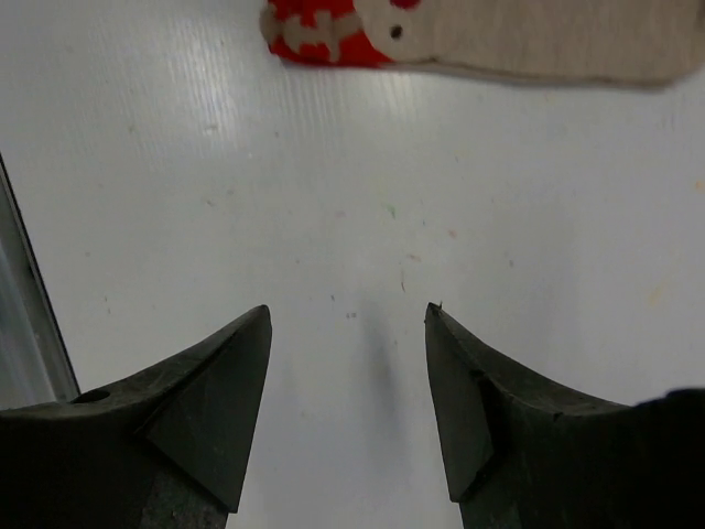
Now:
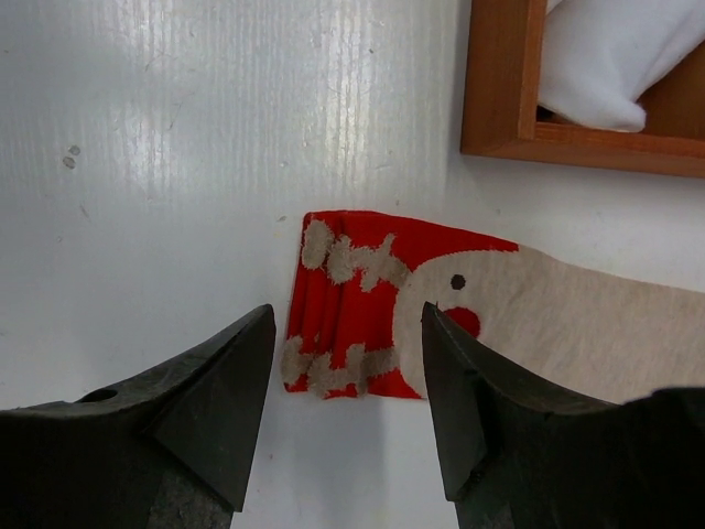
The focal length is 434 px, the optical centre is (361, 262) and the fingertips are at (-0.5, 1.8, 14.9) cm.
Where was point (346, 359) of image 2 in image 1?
[315, 22]
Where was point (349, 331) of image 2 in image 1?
out of view
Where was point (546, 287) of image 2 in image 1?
out of view
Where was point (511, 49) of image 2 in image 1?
out of view
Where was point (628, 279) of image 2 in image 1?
out of view
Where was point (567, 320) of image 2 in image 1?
out of view
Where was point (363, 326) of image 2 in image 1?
out of view
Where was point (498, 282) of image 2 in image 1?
out of view
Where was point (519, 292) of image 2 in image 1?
out of view
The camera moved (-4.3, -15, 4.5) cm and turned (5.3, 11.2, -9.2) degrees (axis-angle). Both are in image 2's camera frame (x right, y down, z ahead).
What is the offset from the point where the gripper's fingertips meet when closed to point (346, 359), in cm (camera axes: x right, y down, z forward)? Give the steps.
In image 1: (315, 22)
Lens distortion: small
Without the rotation = (315, 22) rotated by (-5.3, -11.2, 9.2) degrees = (267, 55)
Disparity in y = 55 - 359 = -304 px
Pixels from centre = 55 - 262 = -207 px
Depth = (focal length * move down - pixels from centre * move ahead) / disparity = (434 * (-15) - (-207) * 4.5) / (-304) = (-6510 - (-931.5)) / (-304) = -5578.5 / (-304) = 18.4 cm
Right of the camera = (x - centre x) * depth / focal length = (346 - 361) * 18.4 / 434 = -0.6 cm
Down from the camera = (y - centre y) * depth / focal length = (359 - 262) * 18.4 / 434 = 4.1 cm
Offset = (right, down, depth) - fingertips = (-0.6, 4.1, 18.4) - (-0.5, 1.8, 14.9) = (-0.1, 2.3, 3.5) cm
Would the fingertips close on that exact spot? no
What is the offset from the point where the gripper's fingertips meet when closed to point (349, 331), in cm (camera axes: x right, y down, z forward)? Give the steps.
In image 1: out of view, so can't triangulate
Estimated depth: about 18.1 cm
Right of the camera = (x - centre x) * depth / focal length = (349 - 361) * 18.1 / 434 = -0.5 cm
Down from the camera = (y - centre y) * depth / focal length = (331 - 262) * 18.1 / 434 = 2.9 cm
Offset = (right, down, depth) - fingertips = (-0.5, 2.9, 18.1) - (-0.5, 1.8, 14.9) = (0.0, 1.1, 3.2) cm
Would the fingertips close on that exact spot? no
